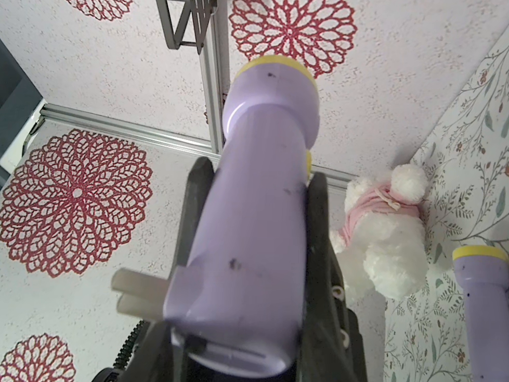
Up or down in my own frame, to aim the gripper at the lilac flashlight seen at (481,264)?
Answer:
down
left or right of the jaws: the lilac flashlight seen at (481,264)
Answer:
right
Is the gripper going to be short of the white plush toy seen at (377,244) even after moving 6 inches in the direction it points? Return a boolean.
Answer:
true
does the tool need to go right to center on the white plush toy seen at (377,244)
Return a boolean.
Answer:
true
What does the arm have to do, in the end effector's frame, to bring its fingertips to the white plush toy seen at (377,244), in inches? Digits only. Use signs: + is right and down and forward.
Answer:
[7.2, 9.0, 11.6]
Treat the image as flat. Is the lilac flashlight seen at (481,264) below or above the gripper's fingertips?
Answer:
above
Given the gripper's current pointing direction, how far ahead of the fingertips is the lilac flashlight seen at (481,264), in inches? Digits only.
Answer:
7.5
